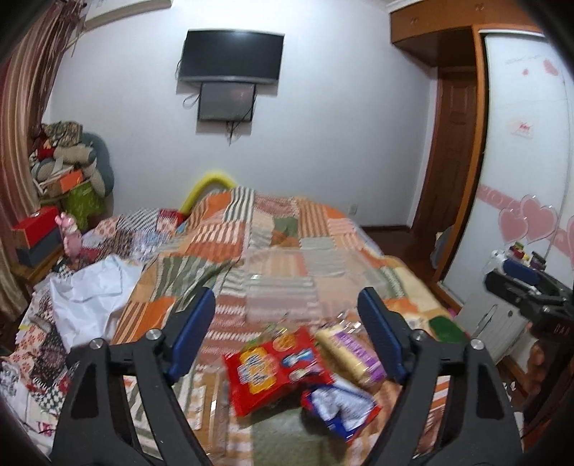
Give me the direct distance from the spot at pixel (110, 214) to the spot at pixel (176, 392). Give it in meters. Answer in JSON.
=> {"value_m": 1.823}
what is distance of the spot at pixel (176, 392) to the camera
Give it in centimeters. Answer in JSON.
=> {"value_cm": 21.1}
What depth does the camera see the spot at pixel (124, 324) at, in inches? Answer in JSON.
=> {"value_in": 13.8}
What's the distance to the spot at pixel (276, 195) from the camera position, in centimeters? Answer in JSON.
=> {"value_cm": 178.7}
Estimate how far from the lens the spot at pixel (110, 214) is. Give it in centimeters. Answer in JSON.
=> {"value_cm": 140.3}
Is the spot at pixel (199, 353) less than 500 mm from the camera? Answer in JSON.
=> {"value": true}
